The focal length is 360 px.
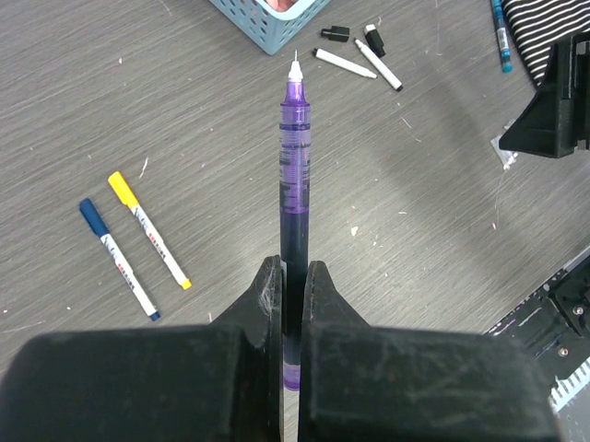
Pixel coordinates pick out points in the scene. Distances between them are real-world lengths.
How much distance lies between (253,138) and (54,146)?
0.205 metres

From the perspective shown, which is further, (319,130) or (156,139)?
(319,130)

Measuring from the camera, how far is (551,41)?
48.9 cm

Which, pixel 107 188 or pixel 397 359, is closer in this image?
pixel 397 359

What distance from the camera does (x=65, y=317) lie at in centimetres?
35.2

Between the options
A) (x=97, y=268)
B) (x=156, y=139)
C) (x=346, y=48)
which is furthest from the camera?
(x=346, y=48)

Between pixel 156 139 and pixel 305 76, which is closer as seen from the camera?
pixel 156 139

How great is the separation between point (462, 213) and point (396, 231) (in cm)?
9.1

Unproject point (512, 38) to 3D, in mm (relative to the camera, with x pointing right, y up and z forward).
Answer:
(297, 253, 489)

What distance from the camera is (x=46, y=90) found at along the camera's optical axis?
0.375 metres

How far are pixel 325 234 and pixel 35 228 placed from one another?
299 millimetres

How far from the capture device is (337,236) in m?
0.412

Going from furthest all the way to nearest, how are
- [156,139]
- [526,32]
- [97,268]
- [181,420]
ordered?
[526,32] > [156,139] > [97,268] > [181,420]

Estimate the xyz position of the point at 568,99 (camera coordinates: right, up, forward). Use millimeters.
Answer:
(235, 105, 307)

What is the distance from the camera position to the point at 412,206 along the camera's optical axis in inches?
17.06

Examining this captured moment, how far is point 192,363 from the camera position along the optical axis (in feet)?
0.108

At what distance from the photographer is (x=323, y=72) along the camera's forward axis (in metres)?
0.434

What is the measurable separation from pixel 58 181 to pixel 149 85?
0.140 m

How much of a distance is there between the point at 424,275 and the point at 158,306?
0.299 meters

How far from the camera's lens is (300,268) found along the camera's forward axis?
0.123 meters

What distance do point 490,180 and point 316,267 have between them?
41.6 cm

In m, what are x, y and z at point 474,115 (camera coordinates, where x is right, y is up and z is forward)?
(0.232, 0.139, 0.465)

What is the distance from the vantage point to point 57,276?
35.5 cm
